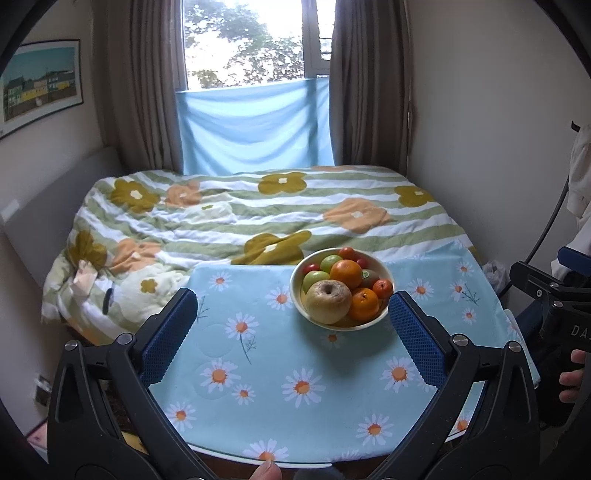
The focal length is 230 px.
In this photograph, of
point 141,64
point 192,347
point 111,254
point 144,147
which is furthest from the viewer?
point 144,147

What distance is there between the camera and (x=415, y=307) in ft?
0.290

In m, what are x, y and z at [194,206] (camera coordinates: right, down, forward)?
(-0.520, -0.100, 1.101)

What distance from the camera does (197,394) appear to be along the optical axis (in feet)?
0.847

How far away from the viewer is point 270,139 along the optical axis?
1540 mm

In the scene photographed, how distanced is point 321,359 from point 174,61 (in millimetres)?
1771

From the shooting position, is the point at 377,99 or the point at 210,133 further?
the point at 210,133

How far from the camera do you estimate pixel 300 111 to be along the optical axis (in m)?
1.455

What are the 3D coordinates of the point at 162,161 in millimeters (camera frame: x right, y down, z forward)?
(-951, -462, 1404)

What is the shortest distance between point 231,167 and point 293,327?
4.797ft

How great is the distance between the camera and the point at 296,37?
1.182 m

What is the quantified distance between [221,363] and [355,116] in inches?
59.52

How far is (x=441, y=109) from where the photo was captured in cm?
95.6

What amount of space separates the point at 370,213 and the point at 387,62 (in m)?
1.058

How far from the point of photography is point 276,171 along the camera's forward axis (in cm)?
136.1

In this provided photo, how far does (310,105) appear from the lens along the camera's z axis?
4.715 ft

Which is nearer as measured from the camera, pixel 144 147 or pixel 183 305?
pixel 183 305

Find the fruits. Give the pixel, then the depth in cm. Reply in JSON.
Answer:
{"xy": [338, 290], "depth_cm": 33.0}

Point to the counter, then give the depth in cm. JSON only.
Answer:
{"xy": [281, 406], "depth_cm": 25.0}
